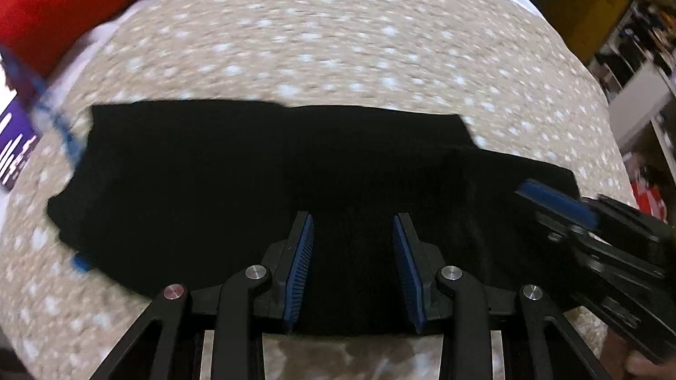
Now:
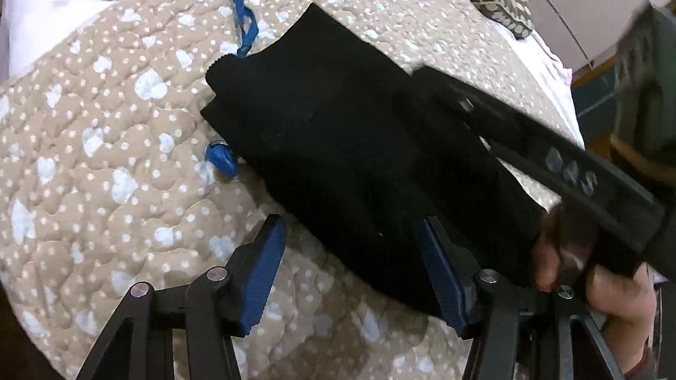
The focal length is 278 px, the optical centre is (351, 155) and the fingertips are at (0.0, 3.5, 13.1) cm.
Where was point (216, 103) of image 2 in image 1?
[61, 230]
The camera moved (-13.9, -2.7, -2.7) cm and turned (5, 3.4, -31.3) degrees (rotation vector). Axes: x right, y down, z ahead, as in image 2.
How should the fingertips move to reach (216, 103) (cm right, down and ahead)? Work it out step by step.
Match in image 1: (61, 230)
Lens distortion: too large to triangulate
Estimated depth ≈ 11.8 cm
Right of the camera ≈ -6.3 cm
Down from the camera ≈ -2.5 cm
From the fingertips = (right, down, depth) − fingertips = (-6.3, -2.5, 11.8) − (0.0, 3.5, 13.1) = (-6.3, -6.0, -1.3) cm
Between the fingers? no
